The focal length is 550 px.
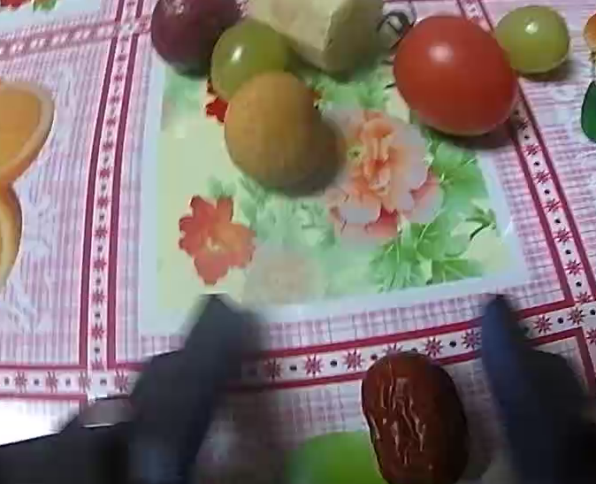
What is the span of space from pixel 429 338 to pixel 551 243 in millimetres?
42

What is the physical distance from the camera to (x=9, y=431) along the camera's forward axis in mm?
122

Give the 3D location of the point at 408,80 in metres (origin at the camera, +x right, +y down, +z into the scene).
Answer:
(0.029, -0.041, 0.135)

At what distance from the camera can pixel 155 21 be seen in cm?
15.2

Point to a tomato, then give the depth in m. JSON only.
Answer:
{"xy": [454, 73], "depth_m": 0.128}

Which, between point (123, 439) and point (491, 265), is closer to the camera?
point (123, 439)

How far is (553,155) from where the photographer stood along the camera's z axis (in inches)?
5.68

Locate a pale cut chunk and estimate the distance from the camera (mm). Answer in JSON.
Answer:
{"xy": [317, 11], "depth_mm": 139}

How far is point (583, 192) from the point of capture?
0.14m

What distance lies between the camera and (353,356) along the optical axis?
0.13 metres

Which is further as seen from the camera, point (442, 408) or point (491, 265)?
point (491, 265)

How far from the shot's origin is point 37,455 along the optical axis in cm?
7.6

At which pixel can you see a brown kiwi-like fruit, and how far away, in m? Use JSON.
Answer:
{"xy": [282, 131], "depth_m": 0.131}

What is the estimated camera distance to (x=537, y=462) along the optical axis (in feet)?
0.26

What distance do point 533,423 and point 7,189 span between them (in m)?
0.15

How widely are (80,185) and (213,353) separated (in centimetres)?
7.6

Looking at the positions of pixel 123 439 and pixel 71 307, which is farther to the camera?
pixel 71 307

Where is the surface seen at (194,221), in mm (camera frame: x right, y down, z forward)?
(-28, -5, 144)

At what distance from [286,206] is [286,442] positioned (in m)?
0.06

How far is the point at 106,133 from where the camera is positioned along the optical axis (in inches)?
6.24

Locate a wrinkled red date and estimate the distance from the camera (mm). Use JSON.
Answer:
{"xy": [415, 423], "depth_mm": 103}
